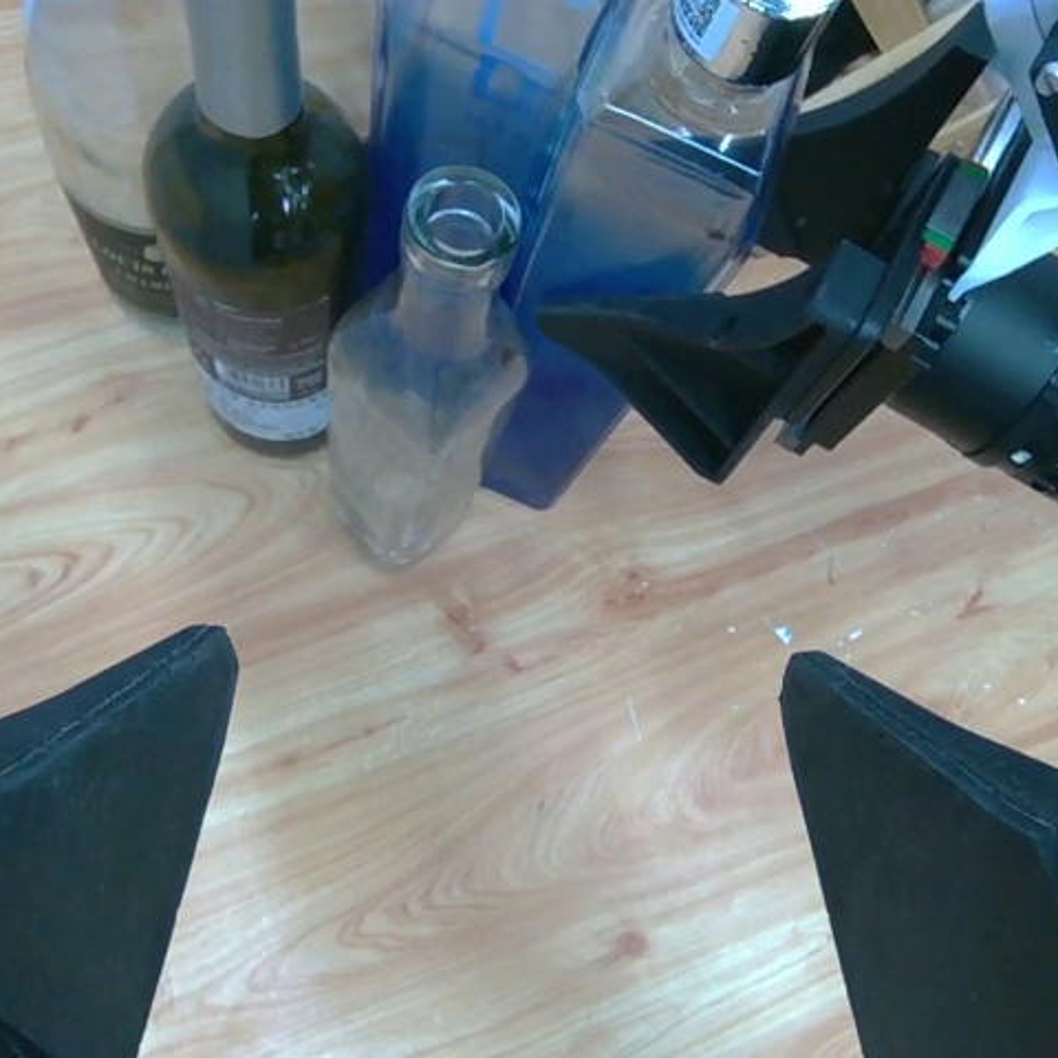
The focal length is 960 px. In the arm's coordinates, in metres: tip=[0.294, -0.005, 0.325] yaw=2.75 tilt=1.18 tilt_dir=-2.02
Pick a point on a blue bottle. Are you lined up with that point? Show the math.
Blue bottle: at (682, 100)
Going straight down, the gripper lands at: (406, 773)
Gap right in the image ~ 0.044 m
Gap up in the image ~ 0.140 m
Image right, in the arm's axes = (cos(yaw), sin(yaw)) = (cos(2.75), sin(2.75)) = (-0.924, 0.382)
Image up, in the arm's axes = (-sin(yaw), cos(yaw)) = (-0.382, -0.924)
Move = gap right * image right + gap up * image up = 0.044 * (-0.924, 0.382) + 0.140 * (-0.382, -0.924) = (-0.094, -0.113) m
New position = tip + move = (0.294, -0.005) + (-0.094, -0.113) = (0.200, -0.118) m
Length of the move = sqrt((-0.094)**2 + (-0.113)**2) = 0.147 m
Lined up (within 0.02 m)? 0.147 >= 0.02, so no
